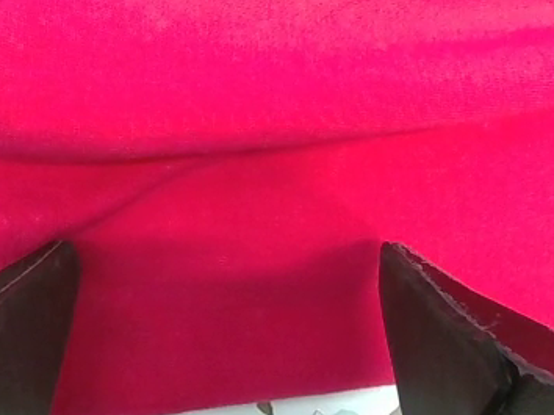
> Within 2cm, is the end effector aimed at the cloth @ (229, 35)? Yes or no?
No
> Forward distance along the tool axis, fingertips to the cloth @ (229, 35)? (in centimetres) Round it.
3
